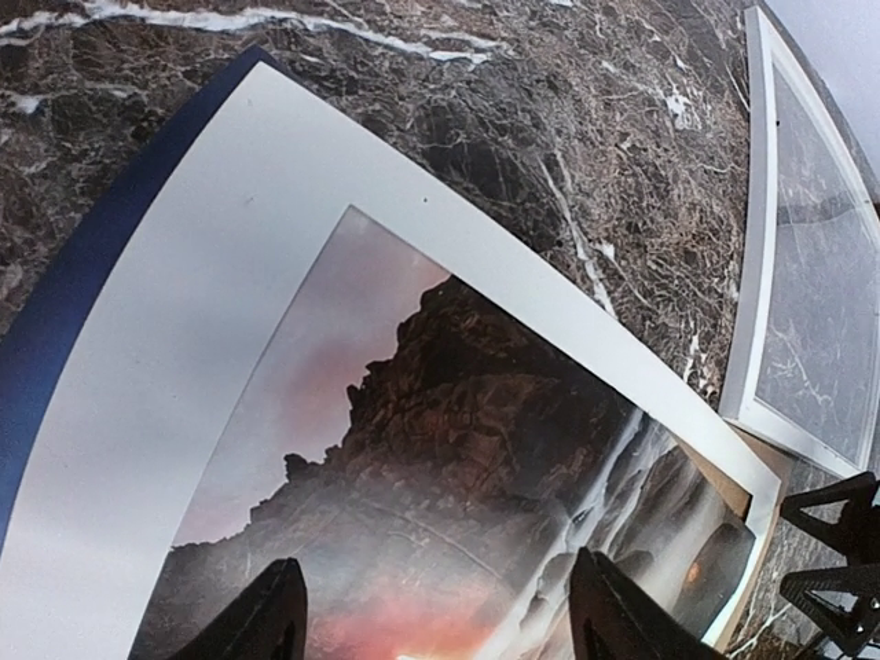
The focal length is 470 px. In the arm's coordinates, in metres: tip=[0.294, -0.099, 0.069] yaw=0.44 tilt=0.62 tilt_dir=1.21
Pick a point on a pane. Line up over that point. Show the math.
Pane: at (817, 377)
Going straight down, the gripper lands at: (359, 504)
Offset right in the picture ≈ 0.394 m
Offset up in the picture ≈ 0.008 m
Picture right, in the arm's axes = (cos(yaw), sin(yaw)) = (cos(0.44), sin(0.44)) = (0.905, 0.426)
Picture up, in the arm's axes = (-sin(yaw), cos(yaw)) = (-0.426, 0.905)
Move = offset right × picture right + offset up × picture up = 0.394 × (0.905, 0.426) + 0.008 × (-0.426, 0.905) = (0.353, 0.175) m
Goal = tip + move = (0.294, -0.099) + (0.353, 0.175) = (0.647, 0.076) m
Distance to move = √(0.353² + 0.175²) = 0.394 m
Lined up before the move (within 0.02 m)? 0.394 ≥ 0.02, so no
